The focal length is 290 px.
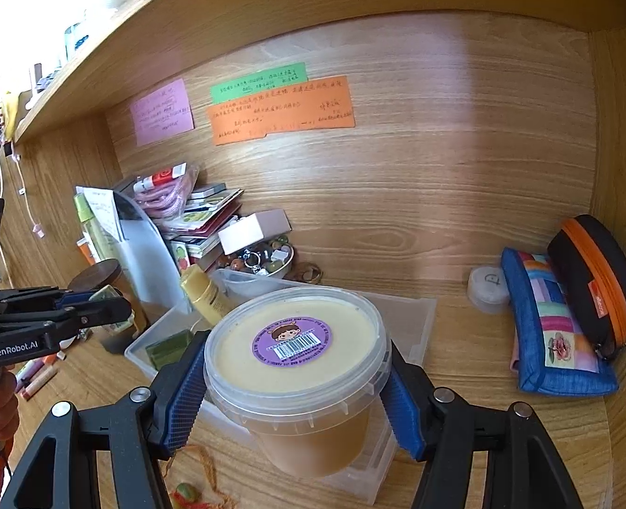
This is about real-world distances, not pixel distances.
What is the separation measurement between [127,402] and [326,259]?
37.5 cm

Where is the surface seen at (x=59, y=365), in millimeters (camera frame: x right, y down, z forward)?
(-408, 178, 305)

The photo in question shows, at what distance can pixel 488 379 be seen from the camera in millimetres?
232

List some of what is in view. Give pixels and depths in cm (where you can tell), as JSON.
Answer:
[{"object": "bin", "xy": [416, 316], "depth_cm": 24.8}, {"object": "small round tin", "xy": [489, 287], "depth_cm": 30.7}, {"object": "black-orange case", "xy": [594, 277]}, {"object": "blue pouch", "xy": [552, 325]}]

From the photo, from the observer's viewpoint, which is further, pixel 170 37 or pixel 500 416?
pixel 170 37

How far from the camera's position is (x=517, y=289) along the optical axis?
25.5 centimetres

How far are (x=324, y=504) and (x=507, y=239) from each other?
1.167ft

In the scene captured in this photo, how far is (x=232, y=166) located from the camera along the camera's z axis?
40.6 cm

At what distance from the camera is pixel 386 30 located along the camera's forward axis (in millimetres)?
242

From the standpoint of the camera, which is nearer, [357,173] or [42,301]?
[42,301]

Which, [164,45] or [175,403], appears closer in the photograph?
[175,403]

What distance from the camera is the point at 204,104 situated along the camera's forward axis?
36.2cm

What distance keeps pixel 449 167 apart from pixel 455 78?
108 millimetres

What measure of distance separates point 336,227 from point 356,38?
0.820 ft

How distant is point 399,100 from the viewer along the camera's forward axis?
0.29 metres

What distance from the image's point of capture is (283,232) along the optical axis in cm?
40.0

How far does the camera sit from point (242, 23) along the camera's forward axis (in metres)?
0.21

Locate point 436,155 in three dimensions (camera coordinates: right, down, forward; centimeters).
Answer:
(14.6, -11.7, 30.4)
